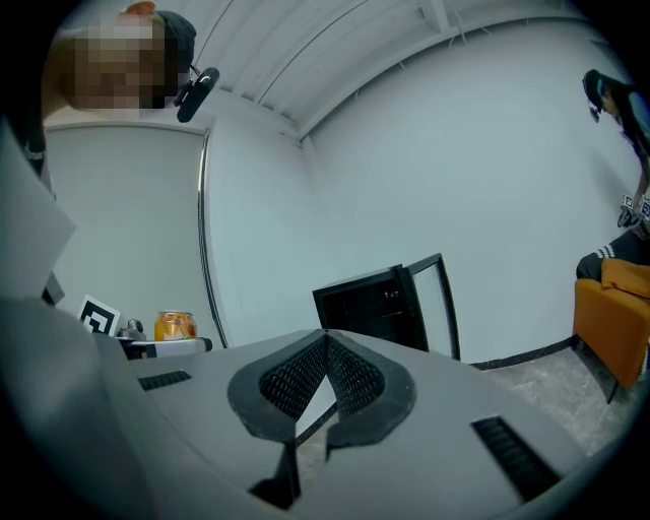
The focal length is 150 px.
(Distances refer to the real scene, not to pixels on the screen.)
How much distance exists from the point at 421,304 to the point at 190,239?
1.339 m

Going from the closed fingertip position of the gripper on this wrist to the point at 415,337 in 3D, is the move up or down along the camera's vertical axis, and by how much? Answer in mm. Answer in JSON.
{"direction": "down", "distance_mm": 245}

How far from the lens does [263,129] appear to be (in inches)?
48.62

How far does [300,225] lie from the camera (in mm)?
1240

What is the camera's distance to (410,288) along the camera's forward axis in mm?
498

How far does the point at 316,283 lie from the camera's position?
1.181 meters

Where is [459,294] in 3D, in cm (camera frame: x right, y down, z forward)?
(93.8, 25.7, 86.7)

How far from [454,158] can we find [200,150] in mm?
1995

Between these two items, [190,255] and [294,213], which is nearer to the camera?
[190,255]

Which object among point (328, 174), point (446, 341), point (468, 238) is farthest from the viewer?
point (328, 174)

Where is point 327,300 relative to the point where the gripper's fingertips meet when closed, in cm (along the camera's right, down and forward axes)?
(1.2, 13.2, 54.5)

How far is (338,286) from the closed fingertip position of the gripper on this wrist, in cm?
52.7

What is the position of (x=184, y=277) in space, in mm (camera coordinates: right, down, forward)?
(-887, 126, 753)

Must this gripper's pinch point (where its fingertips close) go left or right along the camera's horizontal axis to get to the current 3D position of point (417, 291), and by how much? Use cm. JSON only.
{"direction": "right", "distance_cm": 34.6}

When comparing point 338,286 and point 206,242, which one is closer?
point 338,286

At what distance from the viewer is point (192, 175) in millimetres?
881

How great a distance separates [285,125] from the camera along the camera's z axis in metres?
1.367

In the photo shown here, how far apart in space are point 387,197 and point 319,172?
2.527 ft

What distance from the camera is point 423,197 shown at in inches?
38.21

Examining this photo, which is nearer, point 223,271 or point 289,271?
point 223,271

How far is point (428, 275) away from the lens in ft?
2.082

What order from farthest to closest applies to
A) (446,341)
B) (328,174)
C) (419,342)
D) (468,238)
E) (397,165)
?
1. (328,174)
2. (397,165)
3. (468,238)
4. (446,341)
5. (419,342)

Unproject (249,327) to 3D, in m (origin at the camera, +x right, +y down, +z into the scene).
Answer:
(-0.418, 0.380, 0.741)

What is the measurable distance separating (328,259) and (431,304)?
909 mm

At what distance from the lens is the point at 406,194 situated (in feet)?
3.413

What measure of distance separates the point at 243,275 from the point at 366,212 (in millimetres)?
1047

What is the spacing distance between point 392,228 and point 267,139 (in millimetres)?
1445
